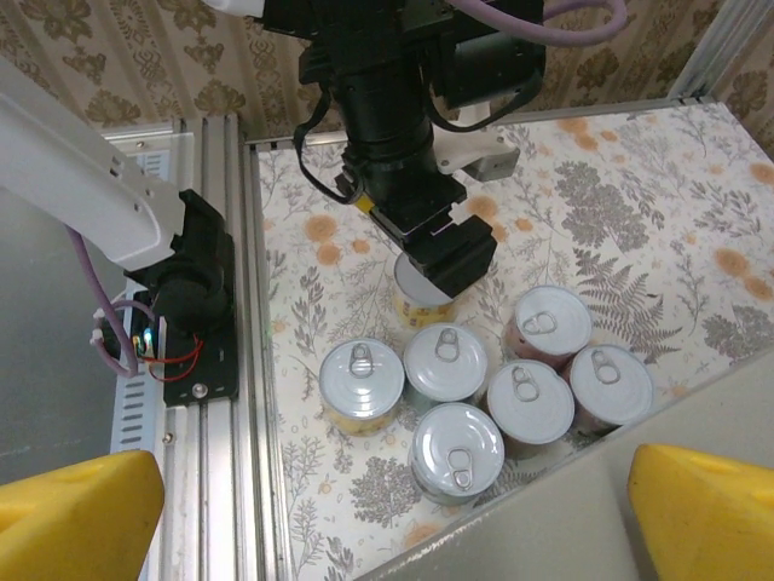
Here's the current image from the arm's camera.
To grasp the yellow can at 423,305, the jaws have to slide right.
Measured along the approach axis, the fingertips are short of the pink-labelled can at 549,327 by 317 millimeters.
The picture puts the yellow can at 423,305 at a depth of 455 millimeters.
The horizontal offset in the image from the tool tip to the pink-labelled can at 549,327 is 151 millimeters right.
